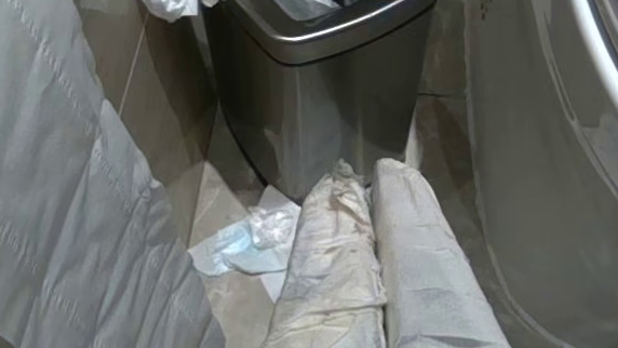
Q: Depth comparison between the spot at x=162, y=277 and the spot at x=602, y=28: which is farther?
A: My answer is the spot at x=602, y=28.
